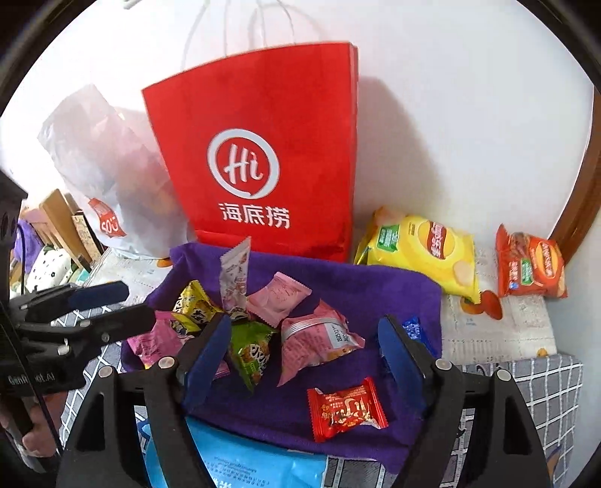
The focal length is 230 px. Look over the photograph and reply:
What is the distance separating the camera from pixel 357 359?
22.3 centimetres

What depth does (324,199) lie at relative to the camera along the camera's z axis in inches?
8.88

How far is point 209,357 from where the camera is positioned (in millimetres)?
81

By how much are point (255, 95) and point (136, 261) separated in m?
0.369

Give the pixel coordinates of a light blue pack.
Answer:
[240,461]

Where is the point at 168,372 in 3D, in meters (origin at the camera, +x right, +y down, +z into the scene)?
(-0.048, 0.041, 0.063)

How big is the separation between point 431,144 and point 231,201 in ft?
0.901

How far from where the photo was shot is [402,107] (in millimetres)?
232

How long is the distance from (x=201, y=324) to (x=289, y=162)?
7.89 inches

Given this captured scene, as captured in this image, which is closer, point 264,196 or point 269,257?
point 264,196

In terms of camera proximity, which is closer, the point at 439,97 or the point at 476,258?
the point at 439,97

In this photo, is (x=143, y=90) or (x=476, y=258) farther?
(x=476, y=258)

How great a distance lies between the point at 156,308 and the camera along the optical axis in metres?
0.247

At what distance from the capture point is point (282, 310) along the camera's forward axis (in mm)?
260

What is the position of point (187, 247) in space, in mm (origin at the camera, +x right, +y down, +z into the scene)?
(-174, -12, 311)

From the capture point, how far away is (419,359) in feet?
0.240

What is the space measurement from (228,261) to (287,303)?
10.2 centimetres

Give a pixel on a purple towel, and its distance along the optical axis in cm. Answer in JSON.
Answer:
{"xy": [375, 292], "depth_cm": 26.9}

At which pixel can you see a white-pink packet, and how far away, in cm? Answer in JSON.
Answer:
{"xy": [234, 279], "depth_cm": 20.1}

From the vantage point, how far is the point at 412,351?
0.256 ft

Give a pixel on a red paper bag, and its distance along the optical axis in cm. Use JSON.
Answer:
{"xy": [259, 161], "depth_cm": 21.4}
